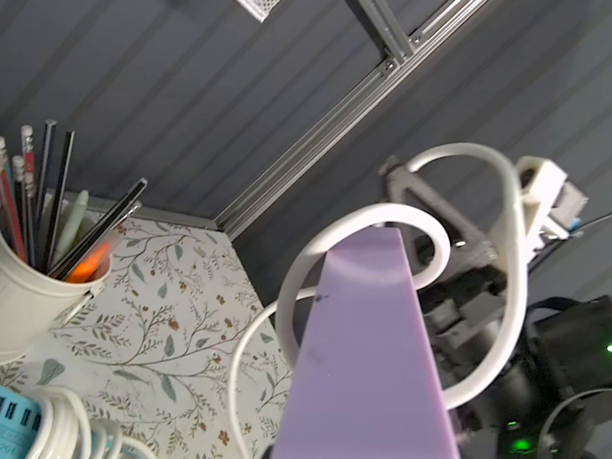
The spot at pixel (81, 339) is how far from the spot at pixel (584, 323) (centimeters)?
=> Around 47.7 cm
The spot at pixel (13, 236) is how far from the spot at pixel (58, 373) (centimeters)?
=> Around 14.1 cm
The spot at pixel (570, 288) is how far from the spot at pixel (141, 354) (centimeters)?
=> Around 57.3 cm
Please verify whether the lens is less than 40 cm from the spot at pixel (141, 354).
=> No
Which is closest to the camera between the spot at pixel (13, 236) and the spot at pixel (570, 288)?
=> The spot at pixel (13, 236)
